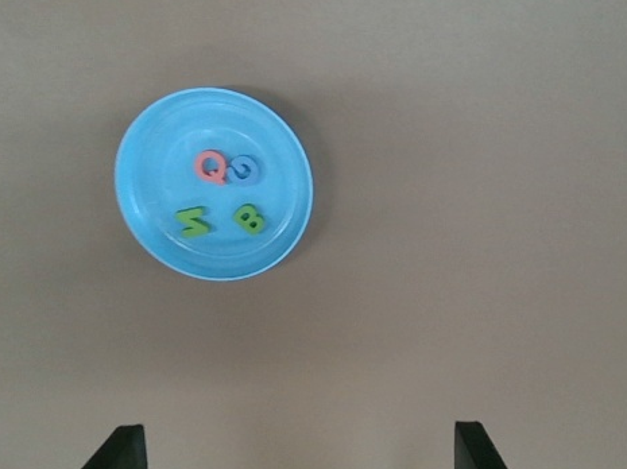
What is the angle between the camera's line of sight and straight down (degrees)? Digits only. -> 20
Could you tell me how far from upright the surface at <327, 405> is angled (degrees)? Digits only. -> 90
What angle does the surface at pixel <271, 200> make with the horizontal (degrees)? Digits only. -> 2
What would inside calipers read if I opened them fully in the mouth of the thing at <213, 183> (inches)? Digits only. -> 7
